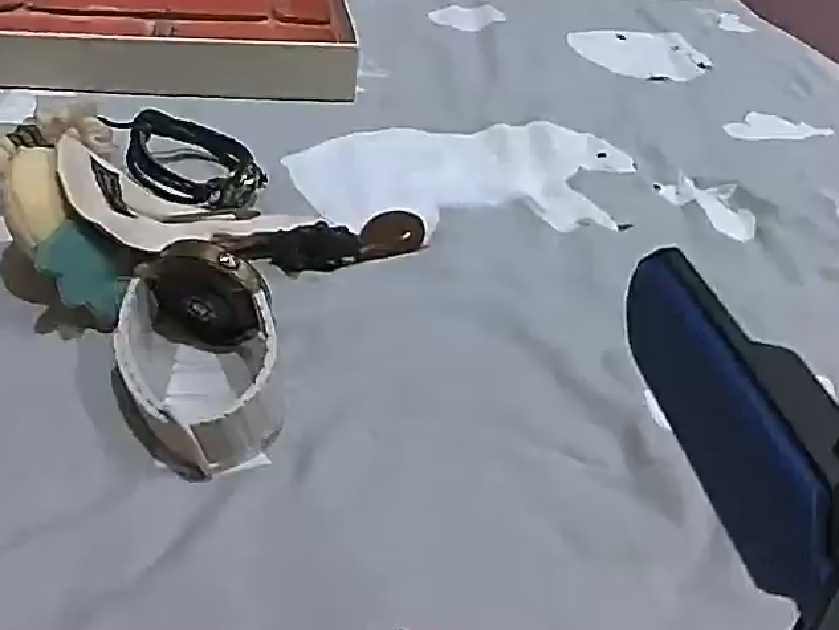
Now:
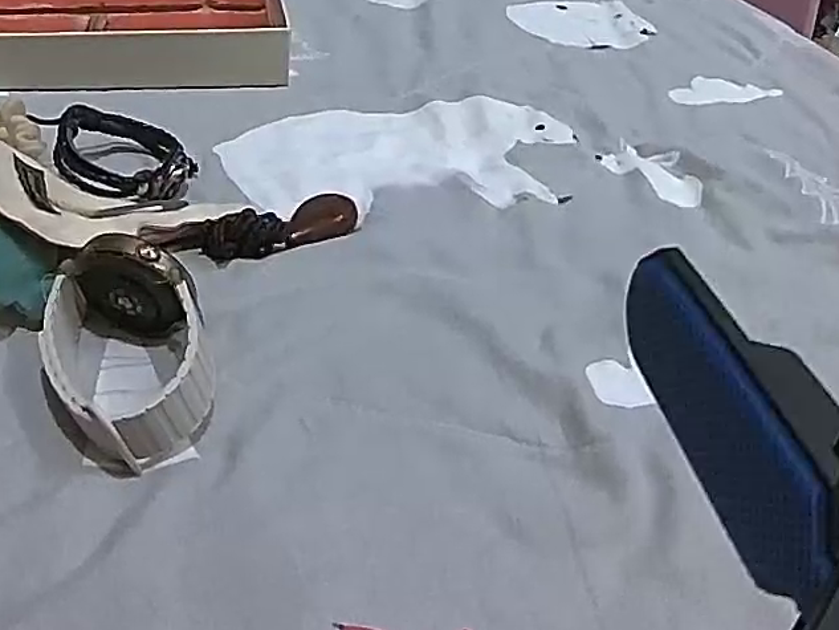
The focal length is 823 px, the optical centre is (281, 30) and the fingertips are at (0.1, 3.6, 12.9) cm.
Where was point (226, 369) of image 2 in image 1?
[297, 378]
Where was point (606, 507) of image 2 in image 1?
[664, 527]
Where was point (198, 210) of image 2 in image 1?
[269, 220]
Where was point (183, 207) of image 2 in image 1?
[255, 217]
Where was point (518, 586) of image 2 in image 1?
[579, 599]
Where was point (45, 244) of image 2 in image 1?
[121, 247]
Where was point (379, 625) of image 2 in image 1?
out of view
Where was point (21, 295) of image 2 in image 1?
[94, 296]
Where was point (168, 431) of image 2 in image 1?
[242, 437]
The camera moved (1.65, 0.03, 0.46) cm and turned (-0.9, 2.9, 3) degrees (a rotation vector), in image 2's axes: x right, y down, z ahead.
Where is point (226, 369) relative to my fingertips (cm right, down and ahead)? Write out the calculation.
Match in image 1: (297, 378)
Lens distortion: too large to triangulate
Depth by eye ~ 25.5 cm
Right of the camera ~ -1.8 cm
Down from the camera ~ 11.2 cm
Offset = (right, down, depth) - fingertips = (-1.8, 11.2, 25.5) - (0.1, 3.6, 12.9) = (-1.9, 7.6, 12.6) cm
Would closing now pinch that exact spot? no
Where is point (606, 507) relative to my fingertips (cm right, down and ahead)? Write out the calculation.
Match in image 1: (664, 527)
Lens distortion: too large to triangulate
Depth by eye ~ 19.3 cm
Right of the camera ~ 9.3 cm
Down from the camera ~ 13.7 cm
Offset = (right, down, depth) - fingertips = (9.3, 13.7, 19.3) - (0.1, 3.6, 12.9) = (9.2, 10.1, 6.4) cm
Would closing now pinch that exact spot? no
